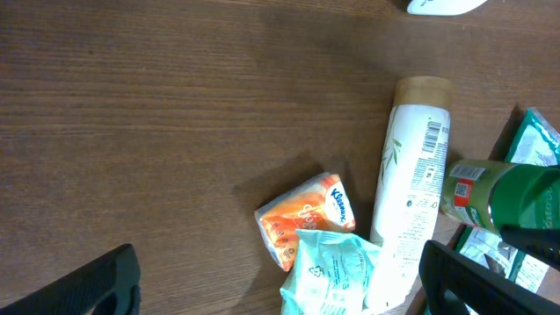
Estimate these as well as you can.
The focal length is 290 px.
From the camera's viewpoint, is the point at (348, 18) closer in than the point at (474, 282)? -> no
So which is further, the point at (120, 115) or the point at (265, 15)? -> the point at (265, 15)
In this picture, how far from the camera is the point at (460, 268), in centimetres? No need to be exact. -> 8 cm
